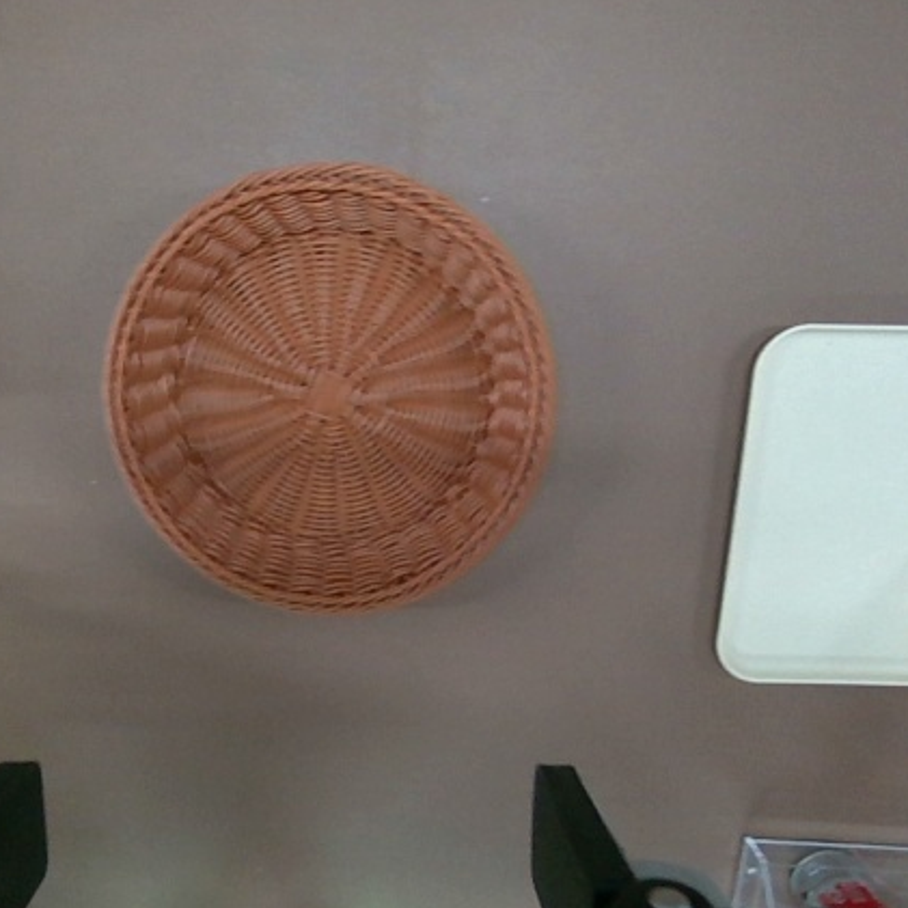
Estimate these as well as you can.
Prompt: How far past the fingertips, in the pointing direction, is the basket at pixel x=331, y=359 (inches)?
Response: 16.9

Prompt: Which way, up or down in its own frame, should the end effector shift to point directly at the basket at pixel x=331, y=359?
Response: up

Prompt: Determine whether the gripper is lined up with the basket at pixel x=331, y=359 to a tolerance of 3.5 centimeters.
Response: no

